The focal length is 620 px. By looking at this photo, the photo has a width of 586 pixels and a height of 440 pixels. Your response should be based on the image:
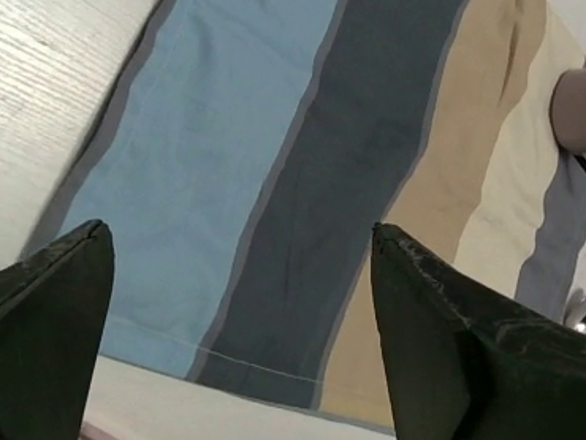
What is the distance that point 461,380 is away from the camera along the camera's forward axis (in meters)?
0.084

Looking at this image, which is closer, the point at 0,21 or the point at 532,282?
the point at 0,21

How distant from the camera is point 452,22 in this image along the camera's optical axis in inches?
18.93

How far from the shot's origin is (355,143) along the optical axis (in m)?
0.430

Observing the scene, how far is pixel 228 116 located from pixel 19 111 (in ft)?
0.390

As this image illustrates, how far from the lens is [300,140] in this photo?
398mm

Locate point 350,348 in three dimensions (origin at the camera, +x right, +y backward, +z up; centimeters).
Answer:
(4.1, -46.1, -9.2)

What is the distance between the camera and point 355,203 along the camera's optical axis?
0.439 meters

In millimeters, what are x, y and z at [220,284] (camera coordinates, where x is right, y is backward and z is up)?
(-43, -372, -37)

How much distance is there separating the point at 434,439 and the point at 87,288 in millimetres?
73

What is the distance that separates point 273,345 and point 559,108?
0.387m

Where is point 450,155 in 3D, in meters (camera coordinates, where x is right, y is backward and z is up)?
(0.126, -0.501, 0.052)

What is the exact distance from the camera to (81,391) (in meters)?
0.126

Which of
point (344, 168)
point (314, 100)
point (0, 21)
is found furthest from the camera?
point (344, 168)

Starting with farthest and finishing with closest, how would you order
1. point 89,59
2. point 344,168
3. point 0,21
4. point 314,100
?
1. point 344,168
2. point 314,100
3. point 89,59
4. point 0,21

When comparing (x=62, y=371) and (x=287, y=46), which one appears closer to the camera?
(x=62, y=371)

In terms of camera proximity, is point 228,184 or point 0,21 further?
point 228,184

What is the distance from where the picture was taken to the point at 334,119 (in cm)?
41.5

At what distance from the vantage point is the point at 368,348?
0.474 meters

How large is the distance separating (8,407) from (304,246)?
32.7 cm

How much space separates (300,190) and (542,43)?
12.93 inches

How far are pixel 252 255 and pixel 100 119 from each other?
0.128 metres

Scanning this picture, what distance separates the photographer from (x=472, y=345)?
0.267ft
